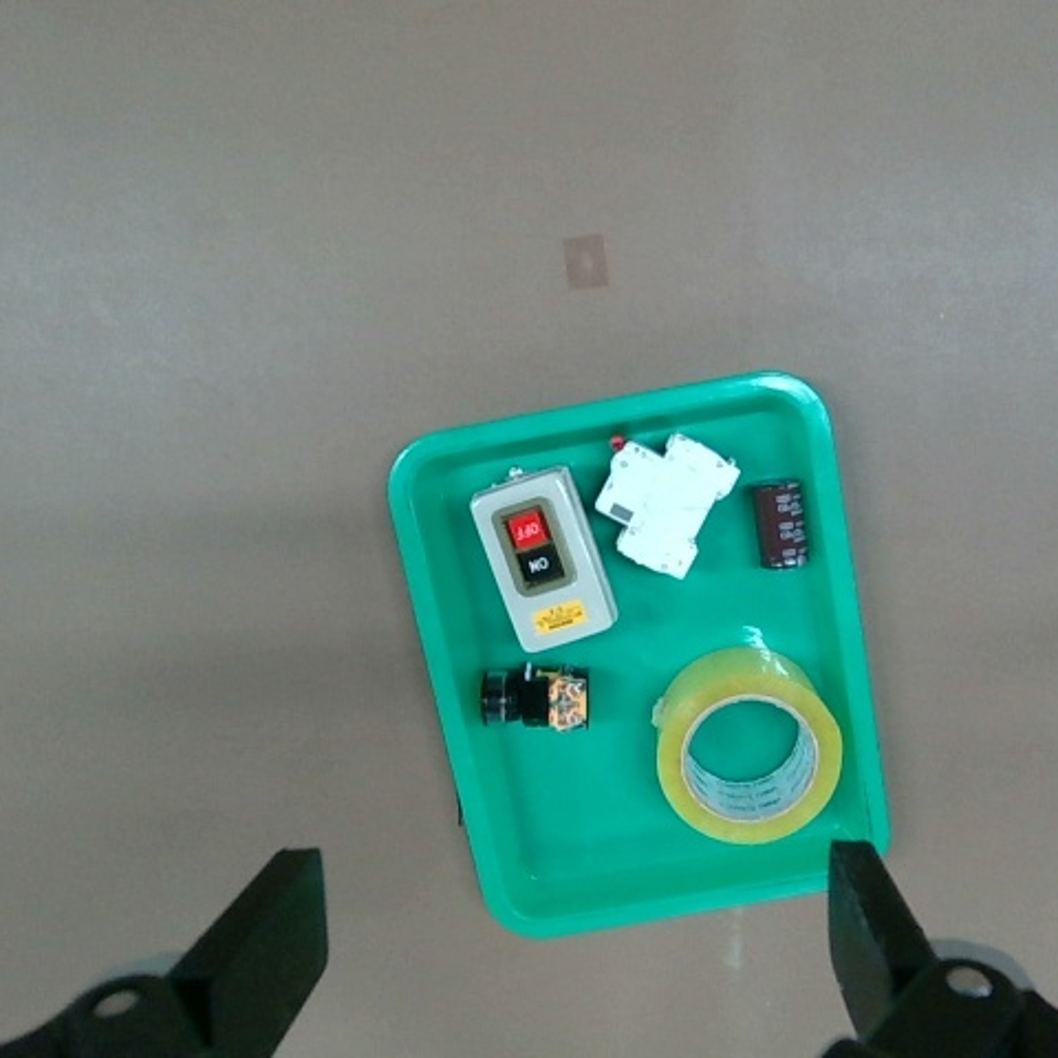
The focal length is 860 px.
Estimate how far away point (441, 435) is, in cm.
50.5
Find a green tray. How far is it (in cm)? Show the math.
Pixel: (585, 836)
Opposite edges: (599, 401), (692, 910)
Size in the image = √((692 − 599)² + (910 − 401)²) = 517 px
Real size ≈ 33.3 cm
Distance = focal length × real size / size in the image = 860 × 33.3 / 517 = 55.4 cm
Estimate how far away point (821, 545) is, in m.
0.511
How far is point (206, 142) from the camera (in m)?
0.498
